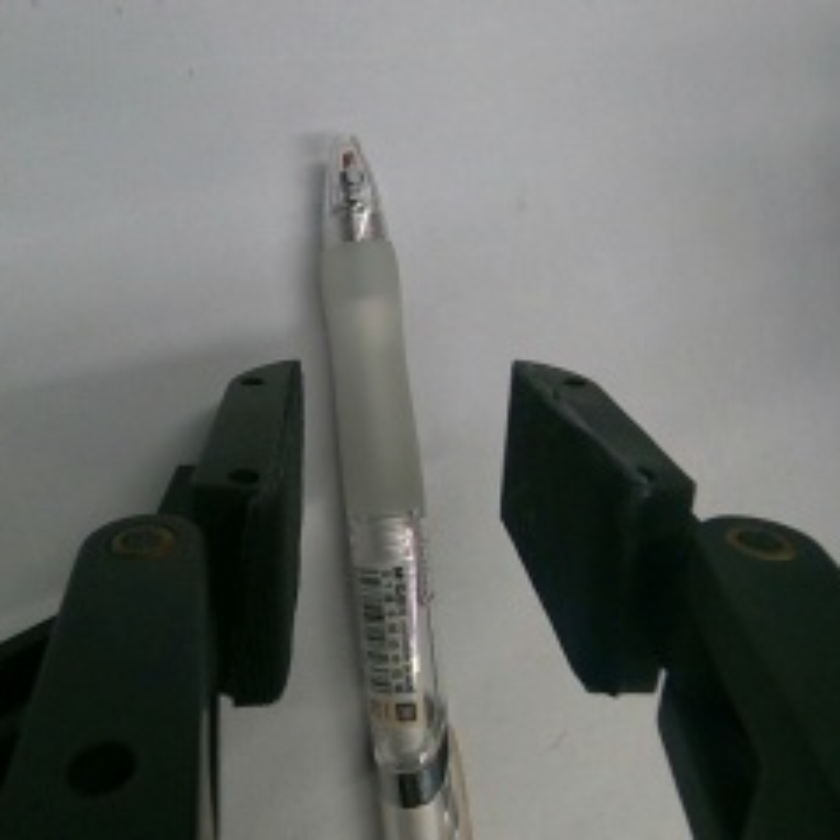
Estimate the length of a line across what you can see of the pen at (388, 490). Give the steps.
Actual size ~ 1.2 cm
Opposite edges: (343, 496), (423, 486)
Apparent size = sqrt((423 - 343)**2 + (496 - 486)**2) = 81 px
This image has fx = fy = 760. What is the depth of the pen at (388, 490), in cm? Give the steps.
Depth = focal length * actual size / apparent size = 760 * 1.2 / 81 = 11.3 cm
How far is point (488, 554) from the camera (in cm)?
12.6
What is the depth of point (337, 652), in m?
0.109
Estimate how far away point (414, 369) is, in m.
0.118
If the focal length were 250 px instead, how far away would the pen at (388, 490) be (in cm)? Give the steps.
Depth = focal length * actual size / apparent size = 250 * 1.2 / 81 = 3.7 cm
